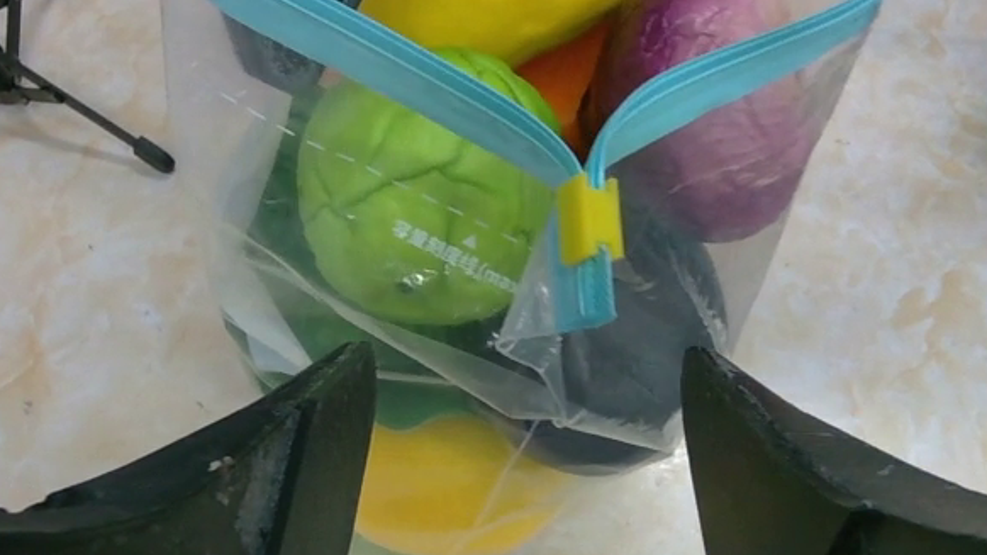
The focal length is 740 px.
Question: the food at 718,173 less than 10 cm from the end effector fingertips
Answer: Yes.

